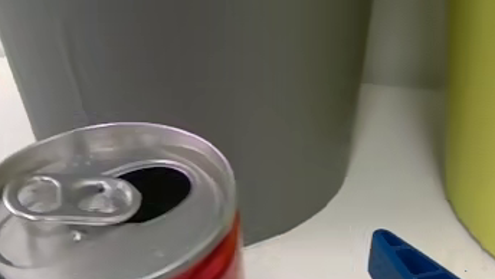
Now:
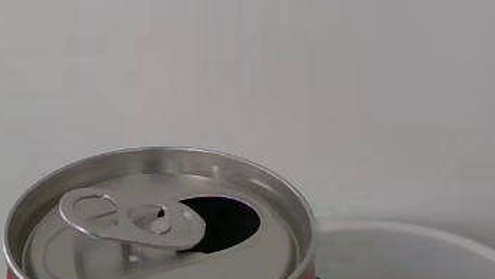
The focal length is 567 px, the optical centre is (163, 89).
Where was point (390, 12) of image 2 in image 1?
out of view
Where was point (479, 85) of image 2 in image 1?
out of view
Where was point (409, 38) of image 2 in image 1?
out of view
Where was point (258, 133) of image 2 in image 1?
out of view
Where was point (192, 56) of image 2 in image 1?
out of view
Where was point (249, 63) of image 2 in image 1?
out of view
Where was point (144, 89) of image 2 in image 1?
out of view
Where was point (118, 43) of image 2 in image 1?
out of view
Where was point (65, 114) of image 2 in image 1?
out of view
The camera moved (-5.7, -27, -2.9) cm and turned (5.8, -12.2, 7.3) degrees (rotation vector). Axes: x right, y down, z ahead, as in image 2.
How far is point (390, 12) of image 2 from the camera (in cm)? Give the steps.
Same point in image 1: out of view, so can't triangulate
Depth by eye: about 27.9 cm
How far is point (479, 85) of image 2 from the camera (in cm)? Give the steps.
Same point in image 1: out of view, so can't triangulate
Depth by eye: about 27.4 cm
